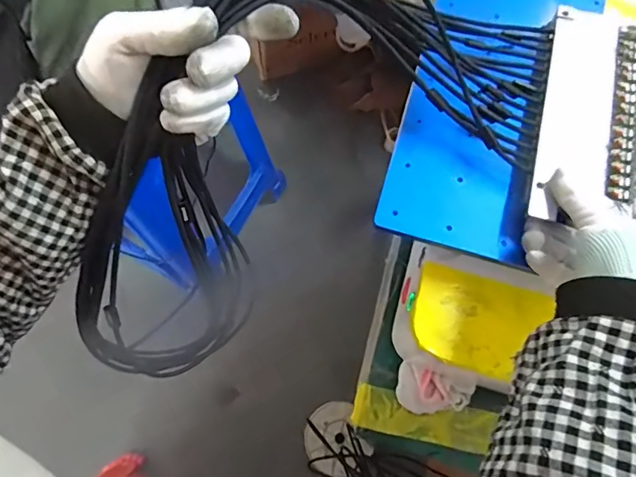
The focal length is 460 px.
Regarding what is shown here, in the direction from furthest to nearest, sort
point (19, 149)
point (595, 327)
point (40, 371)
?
point (40, 371) → point (19, 149) → point (595, 327)

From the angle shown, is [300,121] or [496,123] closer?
[496,123]

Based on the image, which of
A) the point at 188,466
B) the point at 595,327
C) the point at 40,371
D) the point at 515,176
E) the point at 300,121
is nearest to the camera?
the point at 595,327

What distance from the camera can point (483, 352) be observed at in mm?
383

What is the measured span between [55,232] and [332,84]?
1029 millimetres

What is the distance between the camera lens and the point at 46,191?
29.1cm

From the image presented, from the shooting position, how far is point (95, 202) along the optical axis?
0.310 m

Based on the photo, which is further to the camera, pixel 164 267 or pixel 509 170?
pixel 164 267

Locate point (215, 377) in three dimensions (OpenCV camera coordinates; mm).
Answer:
(-238, 324, 1067)

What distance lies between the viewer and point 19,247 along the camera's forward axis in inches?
11.37

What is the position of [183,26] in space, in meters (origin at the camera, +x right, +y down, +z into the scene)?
(-0.072, -0.113, 0.246)

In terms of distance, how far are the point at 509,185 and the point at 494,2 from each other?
194 mm

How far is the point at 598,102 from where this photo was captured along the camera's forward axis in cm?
37.8

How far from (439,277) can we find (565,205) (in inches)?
4.66

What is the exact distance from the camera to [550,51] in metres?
0.406

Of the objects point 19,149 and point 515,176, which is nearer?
point 19,149

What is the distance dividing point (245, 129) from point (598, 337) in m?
0.898

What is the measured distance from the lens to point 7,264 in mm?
308

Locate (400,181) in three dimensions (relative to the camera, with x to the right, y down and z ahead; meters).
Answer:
(0.070, -0.049, 0.387)

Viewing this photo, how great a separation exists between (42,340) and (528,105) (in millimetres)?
842

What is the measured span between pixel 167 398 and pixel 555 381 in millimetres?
979

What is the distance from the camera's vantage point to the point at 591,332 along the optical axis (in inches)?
9.53

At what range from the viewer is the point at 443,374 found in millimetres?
485
